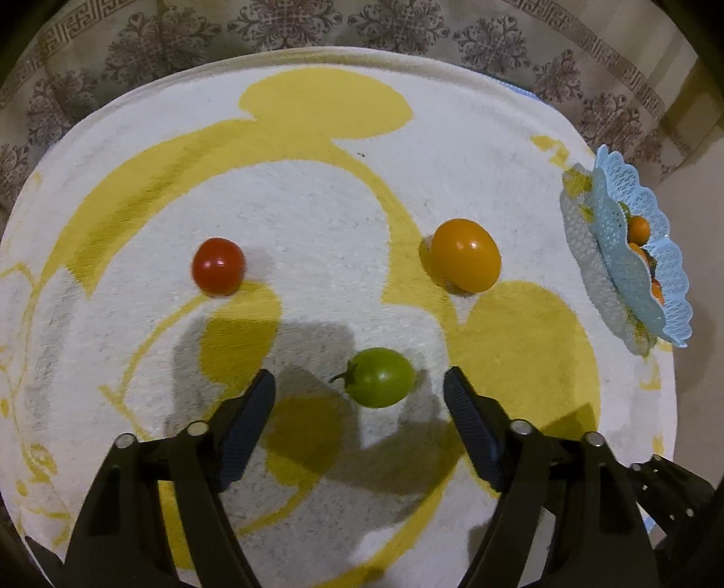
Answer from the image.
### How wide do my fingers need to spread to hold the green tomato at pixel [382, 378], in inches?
Probably around 1.1 in.

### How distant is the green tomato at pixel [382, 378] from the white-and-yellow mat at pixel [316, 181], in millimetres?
Straight line: 123 mm.

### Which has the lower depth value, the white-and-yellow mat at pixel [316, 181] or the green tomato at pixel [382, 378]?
It's the green tomato.

